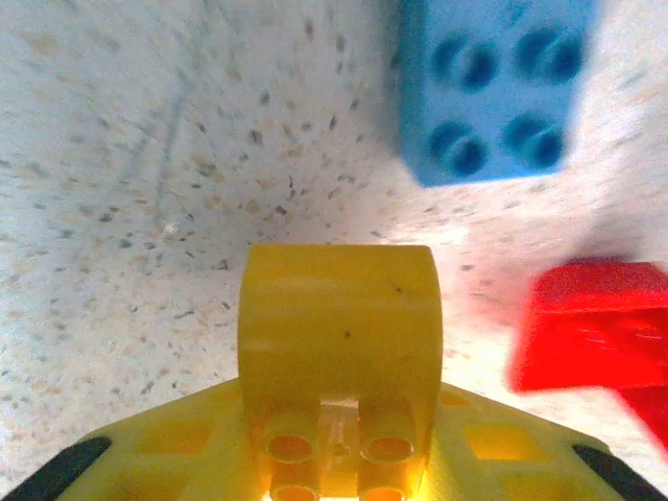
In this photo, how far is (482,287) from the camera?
12.5cm

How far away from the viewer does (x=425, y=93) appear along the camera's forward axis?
0.074 meters

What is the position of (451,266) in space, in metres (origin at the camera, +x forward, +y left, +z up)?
(0.120, -0.035, -0.005)

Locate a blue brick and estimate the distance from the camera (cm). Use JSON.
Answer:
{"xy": [491, 90], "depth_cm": 7.4}

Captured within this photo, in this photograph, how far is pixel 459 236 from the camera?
11.5 centimetres

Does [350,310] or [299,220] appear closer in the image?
[350,310]

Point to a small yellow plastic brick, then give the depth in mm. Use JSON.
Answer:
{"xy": [336, 335], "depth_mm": 63}

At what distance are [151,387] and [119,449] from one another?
0.080 metres

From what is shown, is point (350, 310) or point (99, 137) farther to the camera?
point (99, 137)

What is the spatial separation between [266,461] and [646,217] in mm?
123

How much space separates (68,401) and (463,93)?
0.149 metres

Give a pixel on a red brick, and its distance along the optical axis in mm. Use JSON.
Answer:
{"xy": [595, 324], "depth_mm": 108}

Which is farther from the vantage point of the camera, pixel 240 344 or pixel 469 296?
pixel 469 296

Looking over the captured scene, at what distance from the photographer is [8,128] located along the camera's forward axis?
89 millimetres

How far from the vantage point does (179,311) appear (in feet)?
0.390

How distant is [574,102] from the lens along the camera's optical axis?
0.251 feet

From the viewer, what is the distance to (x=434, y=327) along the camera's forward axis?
64 mm

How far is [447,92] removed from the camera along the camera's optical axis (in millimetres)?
74

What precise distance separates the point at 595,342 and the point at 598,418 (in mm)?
81

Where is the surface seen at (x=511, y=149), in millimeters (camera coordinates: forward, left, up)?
(81, -36, 20)
